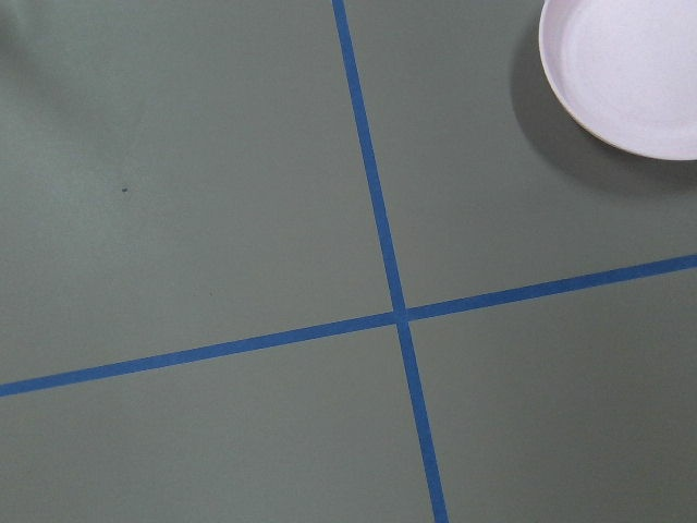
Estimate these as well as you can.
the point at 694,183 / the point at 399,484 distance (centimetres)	33
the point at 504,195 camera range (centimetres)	41
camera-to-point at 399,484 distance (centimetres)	39
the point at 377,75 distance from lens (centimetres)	44
